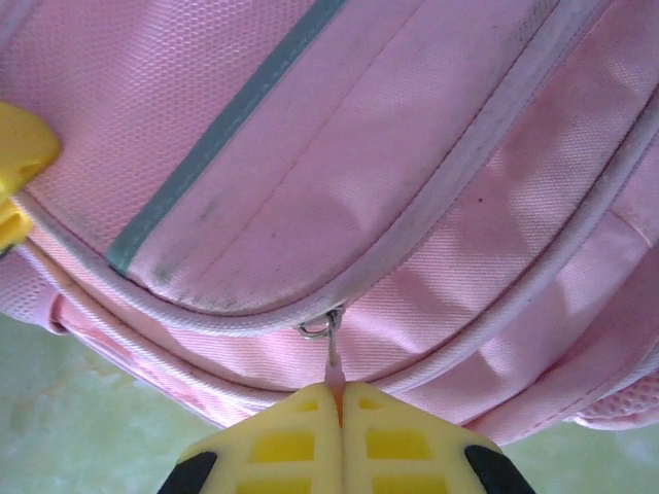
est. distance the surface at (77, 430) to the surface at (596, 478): 27.0 cm.
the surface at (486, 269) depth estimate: 12.3 cm.
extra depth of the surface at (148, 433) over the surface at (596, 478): 3.9 cm.
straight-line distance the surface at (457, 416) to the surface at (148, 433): 17.0 cm.
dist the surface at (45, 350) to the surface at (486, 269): 25.5 cm.
